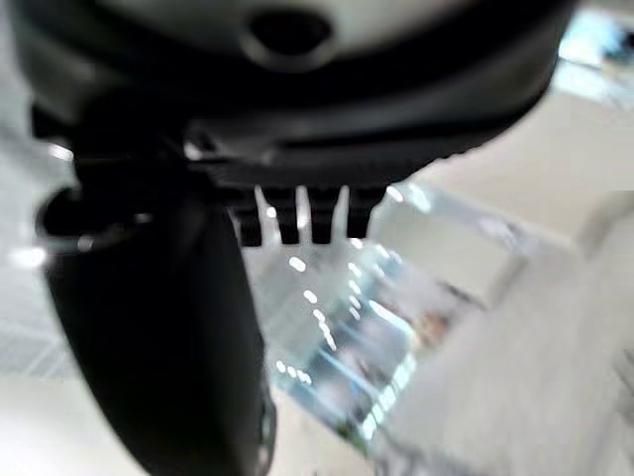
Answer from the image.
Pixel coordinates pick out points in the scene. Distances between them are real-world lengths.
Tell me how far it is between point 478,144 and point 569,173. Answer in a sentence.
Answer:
They're about 181.0 centimetres apart.
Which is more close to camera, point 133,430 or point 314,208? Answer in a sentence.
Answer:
I'd say point 133,430.
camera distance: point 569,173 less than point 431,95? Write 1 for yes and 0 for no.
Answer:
0
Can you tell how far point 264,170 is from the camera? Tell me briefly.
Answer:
6.7 centimetres from the camera.
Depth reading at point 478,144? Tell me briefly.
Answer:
6.0 centimetres or so.
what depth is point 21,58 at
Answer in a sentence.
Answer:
Its depth is about 4.5 centimetres.
